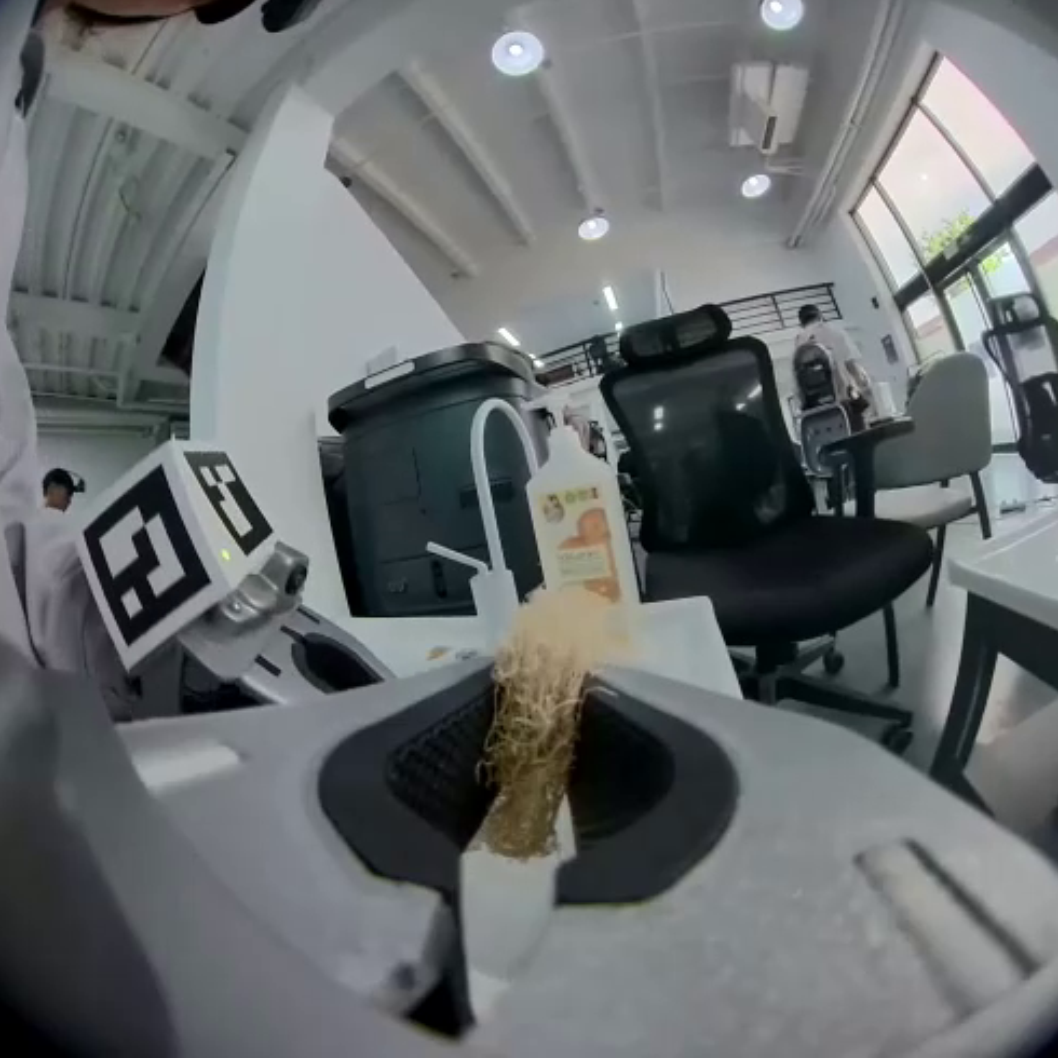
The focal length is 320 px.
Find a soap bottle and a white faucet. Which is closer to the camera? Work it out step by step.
Soap bottle: at (573, 495), depth ~ 33.9 cm
White faucet: at (495, 592), depth ~ 39.0 cm
Depths: 33.9 < 39.0
Answer: soap bottle
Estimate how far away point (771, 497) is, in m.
0.77
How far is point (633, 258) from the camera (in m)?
4.65
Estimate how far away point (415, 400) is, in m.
0.70
